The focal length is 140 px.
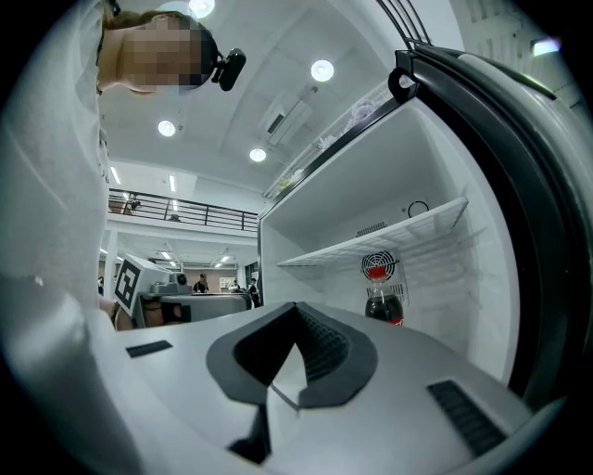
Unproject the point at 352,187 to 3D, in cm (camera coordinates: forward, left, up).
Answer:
(24.6, -10.4, 8.6)

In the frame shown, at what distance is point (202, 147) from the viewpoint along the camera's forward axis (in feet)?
11.838

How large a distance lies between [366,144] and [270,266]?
306 millimetres

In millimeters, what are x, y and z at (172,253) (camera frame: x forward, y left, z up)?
(4507, 5024, -823)

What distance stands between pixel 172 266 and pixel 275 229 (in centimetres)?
704.2

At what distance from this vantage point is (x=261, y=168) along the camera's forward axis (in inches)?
194.68

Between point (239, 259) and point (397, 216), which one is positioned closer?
point (397, 216)

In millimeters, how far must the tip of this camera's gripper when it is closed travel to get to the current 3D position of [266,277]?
222

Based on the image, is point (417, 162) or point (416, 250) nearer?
point (417, 162)

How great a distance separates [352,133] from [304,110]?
13.773ft

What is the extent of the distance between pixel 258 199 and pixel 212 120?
10.580 feet

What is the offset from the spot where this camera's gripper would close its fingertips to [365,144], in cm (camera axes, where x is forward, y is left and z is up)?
(5.1, -9.8, 17.2)

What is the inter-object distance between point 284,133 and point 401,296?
14.933 ft

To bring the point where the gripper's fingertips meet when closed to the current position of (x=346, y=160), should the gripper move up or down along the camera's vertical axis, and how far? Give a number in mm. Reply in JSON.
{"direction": "up", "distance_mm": 161}

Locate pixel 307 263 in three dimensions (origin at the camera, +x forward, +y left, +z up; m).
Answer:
(0.344, -0.025, -0.074)

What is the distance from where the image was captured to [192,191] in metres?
3.901

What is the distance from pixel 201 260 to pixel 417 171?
687.5cm

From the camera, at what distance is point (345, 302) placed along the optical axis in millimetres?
356

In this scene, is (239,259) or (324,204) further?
(239,259)

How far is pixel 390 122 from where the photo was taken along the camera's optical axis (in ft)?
0.406

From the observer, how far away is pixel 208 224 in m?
3.964

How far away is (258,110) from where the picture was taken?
3002mm

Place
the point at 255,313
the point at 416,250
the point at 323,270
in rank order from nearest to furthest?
the point at 255,313, the point at 416,250, the point at 323,270

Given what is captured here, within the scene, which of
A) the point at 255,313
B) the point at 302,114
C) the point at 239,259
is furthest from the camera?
the point at 239,259

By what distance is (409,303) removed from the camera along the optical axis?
231mm

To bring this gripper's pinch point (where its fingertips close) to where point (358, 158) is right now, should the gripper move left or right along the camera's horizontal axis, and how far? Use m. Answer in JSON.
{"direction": "right", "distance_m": 0.096}

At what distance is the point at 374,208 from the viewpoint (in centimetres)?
31.6
